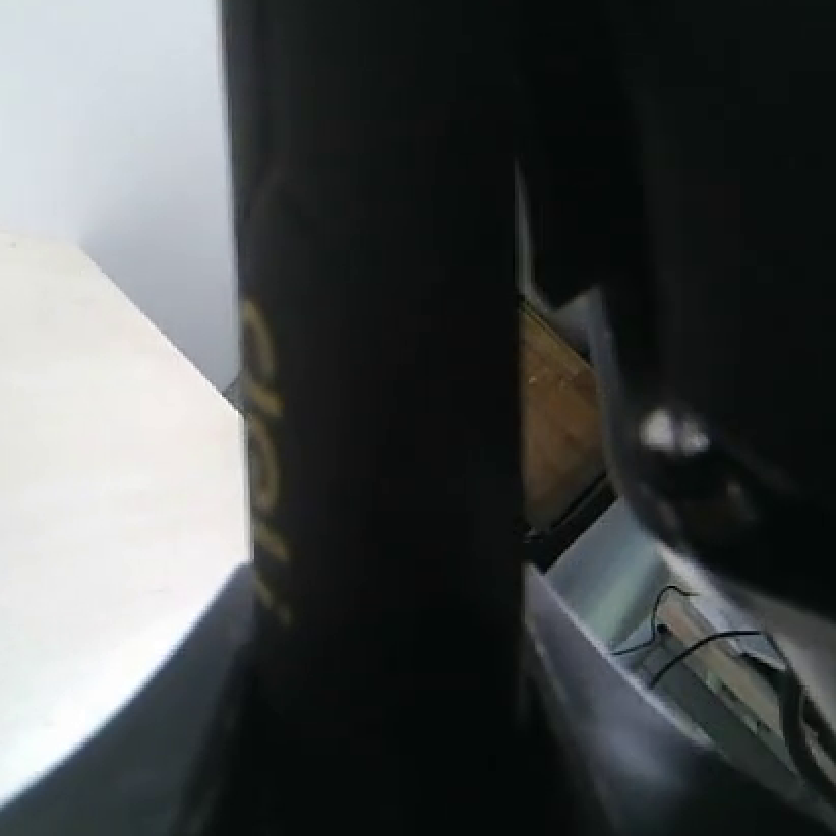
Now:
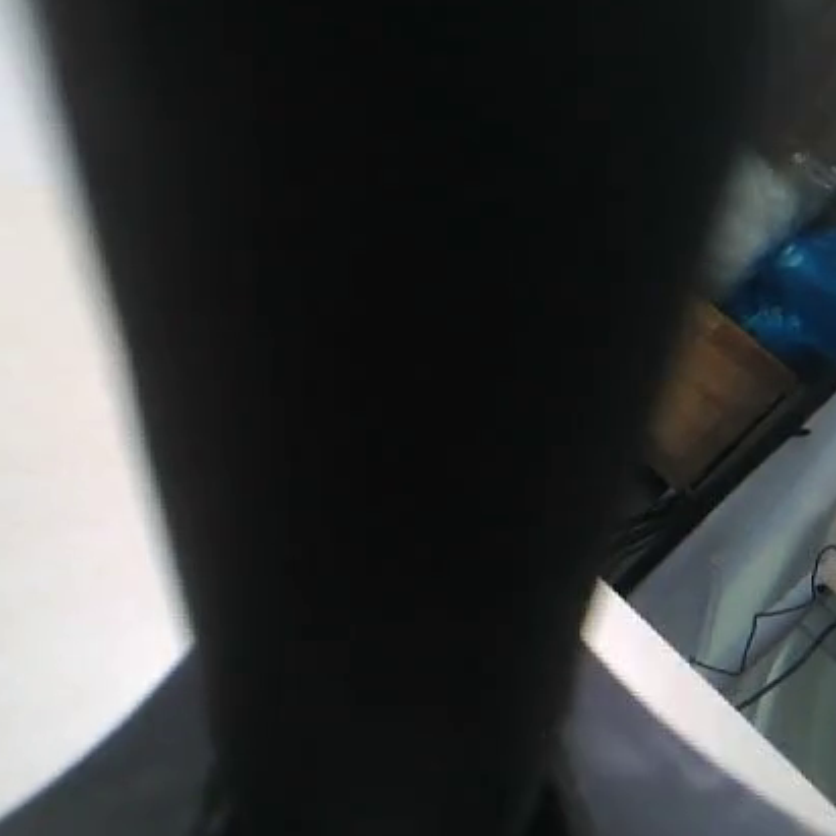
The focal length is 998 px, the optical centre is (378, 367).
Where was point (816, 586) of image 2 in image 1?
[656, 626]
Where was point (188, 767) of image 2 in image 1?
on the gripper
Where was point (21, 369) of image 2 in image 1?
out of view
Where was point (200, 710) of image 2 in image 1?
on the gripper
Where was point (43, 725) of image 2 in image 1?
out of view
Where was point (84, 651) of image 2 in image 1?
out of view
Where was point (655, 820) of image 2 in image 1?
on the gripper
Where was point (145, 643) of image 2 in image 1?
out of view
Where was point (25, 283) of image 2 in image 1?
out of view
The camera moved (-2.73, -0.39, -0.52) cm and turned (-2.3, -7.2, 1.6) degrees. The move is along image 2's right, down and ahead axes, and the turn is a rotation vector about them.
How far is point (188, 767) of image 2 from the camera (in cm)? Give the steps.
Match in image 1: it moves with the camera, so can't triangulate
Depth ≈ 7.2 cm
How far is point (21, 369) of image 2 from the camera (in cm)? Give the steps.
Match in image 1: out of view, so can't triangulate
Depth ≈ 49.3 cm
